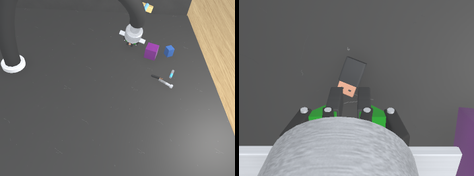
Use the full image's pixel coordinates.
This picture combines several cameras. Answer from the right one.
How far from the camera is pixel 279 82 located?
0.186 m

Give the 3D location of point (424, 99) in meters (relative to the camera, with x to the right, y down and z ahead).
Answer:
(0.053, 0.009, 0.165)

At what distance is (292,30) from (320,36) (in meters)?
0.024

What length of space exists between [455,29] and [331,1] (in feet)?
0.309

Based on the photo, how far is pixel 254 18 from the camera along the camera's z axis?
0.592ft

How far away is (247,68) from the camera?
190 millimetres

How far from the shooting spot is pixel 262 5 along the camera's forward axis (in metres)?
0.177

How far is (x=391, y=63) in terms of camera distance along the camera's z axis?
165mm

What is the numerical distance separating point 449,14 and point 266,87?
0.519 feet

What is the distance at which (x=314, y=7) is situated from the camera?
0.554ft

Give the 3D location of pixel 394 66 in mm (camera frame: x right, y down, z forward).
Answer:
(29, -17, 165)

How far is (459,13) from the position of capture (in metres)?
0.149

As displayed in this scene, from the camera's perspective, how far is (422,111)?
0.548 feet

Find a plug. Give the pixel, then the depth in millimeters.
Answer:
[351,75], 166 millimeters
